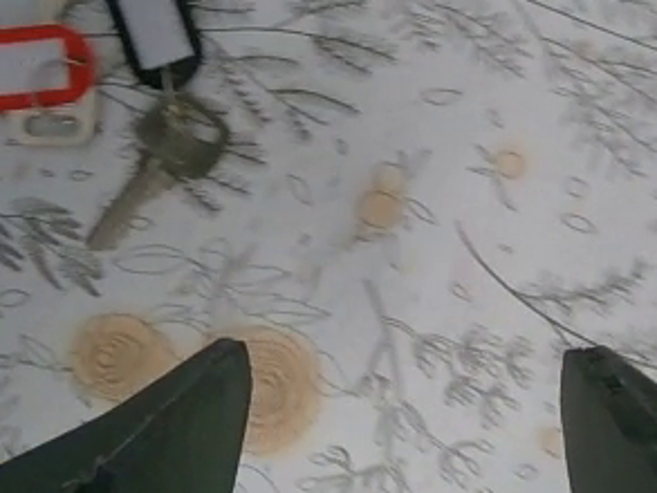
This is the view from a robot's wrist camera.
Check the photo: how much farther is the surface at x=599, y=236 than the surface at x=229, y=435? (in centimeters) No need to be exact. Write numbers in words. Thirteen centimetres
Estimate how far from the lens the surface at x=292, y=263 is. (in centimeters) No need to be exact. Write numbers in words. Twenty-six centimetres
How far does the surface at x=510, y=364 sit from the surface at x=229, y=435? (in centimeters) No need to be exact. Write numbers in words. Fifteen centimetres
How far away from the viewer does the surface at x=236, y=97 sit? (in centimeters) No need to be exact. Write numbers in words. Twenty-six centimetres
How far are the surface at x=292, y=263 and the surface at x=236, y=97 from each other? (in centimeters) No need to be exact. Write numbers in words. Five centimetres
I'd like to know the distance between the surface at x=563, y=191 and the surface at x=599, y=236. (in centimeters) No need to be exact. Write numbers in words. Two centimetres
